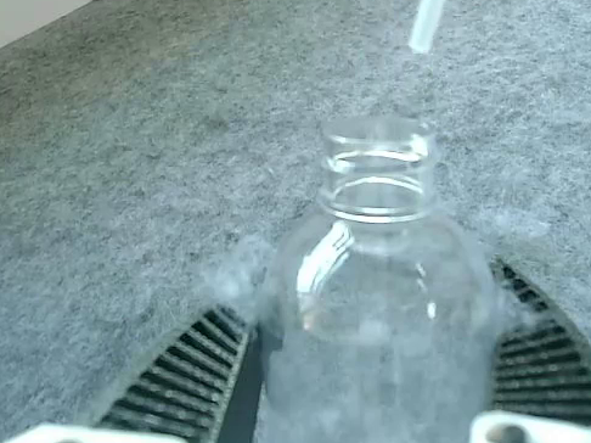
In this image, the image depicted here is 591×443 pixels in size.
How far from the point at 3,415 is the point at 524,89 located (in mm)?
282

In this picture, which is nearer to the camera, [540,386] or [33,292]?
[540,386]

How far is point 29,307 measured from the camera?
252 mm

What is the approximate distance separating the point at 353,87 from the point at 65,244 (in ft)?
0.574

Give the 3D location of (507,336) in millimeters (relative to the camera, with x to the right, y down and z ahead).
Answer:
(39, 21, 102)

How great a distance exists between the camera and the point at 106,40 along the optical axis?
39.6 cm

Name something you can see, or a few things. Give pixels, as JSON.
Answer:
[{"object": "clear open-necked bottle", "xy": [375, 306]}]

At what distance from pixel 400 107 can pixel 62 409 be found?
0.695 feet

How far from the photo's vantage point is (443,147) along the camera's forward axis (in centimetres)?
26.9

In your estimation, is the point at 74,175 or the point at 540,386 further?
the point at 74,175

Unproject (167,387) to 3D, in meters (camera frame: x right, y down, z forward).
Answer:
(-0.022, 0.028, 0.096)

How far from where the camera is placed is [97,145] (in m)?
0.319

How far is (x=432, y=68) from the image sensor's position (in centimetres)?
31.0

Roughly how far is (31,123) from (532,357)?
335 millimetres

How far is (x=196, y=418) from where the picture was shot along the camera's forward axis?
91mm

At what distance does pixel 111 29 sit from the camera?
0.405 metres

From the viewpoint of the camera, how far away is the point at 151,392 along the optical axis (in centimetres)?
9.5

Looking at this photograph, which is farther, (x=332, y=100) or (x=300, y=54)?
(x=300, y=54)
